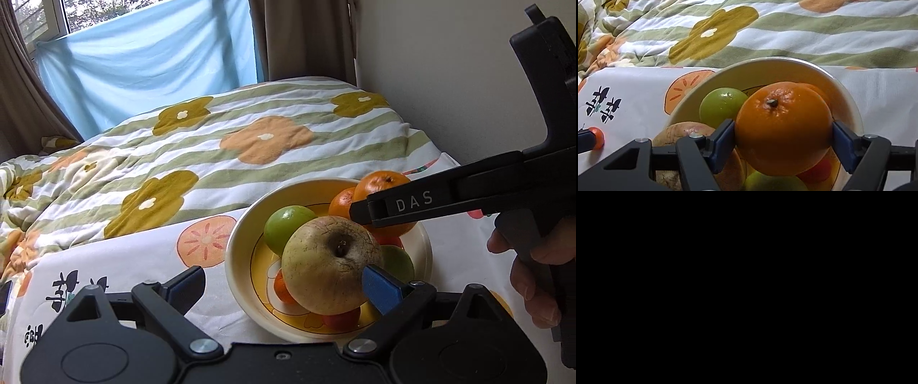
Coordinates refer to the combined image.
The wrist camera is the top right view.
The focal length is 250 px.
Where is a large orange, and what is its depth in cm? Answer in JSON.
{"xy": [782, 127], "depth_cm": 11.8}
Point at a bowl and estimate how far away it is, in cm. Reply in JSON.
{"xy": [848, 100], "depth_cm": 20.9}
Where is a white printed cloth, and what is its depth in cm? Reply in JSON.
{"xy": [911, 100], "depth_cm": 22.5}
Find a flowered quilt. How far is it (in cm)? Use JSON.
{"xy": [811, 0], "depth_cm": 70.7}
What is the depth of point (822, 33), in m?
0.610
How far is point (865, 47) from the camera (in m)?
0.531
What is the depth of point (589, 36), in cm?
92.5
